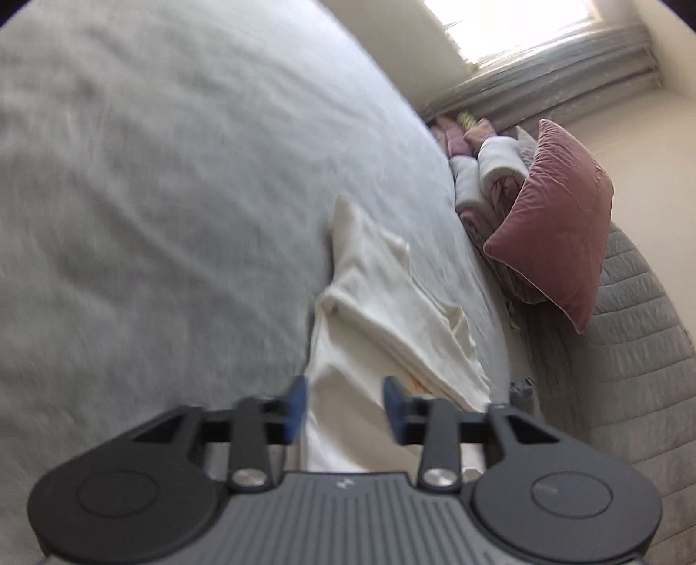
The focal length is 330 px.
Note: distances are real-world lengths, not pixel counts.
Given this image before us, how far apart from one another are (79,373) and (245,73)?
32.0 centimetres

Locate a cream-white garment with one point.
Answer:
(383,313)

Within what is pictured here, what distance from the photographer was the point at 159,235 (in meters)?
0.14

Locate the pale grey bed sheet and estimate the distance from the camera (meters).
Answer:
[174, 196], 0.159 meters

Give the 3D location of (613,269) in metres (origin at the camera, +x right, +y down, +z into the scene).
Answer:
(1.112, -0.152, 0.997)

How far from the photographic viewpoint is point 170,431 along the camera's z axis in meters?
0.08

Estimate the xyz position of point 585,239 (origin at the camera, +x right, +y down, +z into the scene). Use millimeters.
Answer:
(693, -192, 732)

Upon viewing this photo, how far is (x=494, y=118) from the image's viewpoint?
73.68 inches

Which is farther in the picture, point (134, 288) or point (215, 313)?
point (215, 313)

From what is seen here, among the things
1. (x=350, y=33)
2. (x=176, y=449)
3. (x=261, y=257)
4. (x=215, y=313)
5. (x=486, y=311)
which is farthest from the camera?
(x=350, y=33)

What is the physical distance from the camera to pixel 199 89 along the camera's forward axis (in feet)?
0.67

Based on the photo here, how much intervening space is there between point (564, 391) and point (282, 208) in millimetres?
1016

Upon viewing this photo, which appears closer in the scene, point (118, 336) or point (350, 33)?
point (118, 336)

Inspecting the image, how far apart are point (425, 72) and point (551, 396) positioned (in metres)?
2.19

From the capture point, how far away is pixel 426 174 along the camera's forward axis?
0.78 meters

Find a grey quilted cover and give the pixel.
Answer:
(630, 348)

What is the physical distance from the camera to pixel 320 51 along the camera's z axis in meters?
0.53

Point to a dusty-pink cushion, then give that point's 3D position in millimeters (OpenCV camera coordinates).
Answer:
[557, 217], at (590, -245, 737)

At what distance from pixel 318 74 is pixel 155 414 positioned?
546 millimetres

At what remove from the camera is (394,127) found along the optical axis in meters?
0.72

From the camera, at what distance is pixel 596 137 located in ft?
5.27
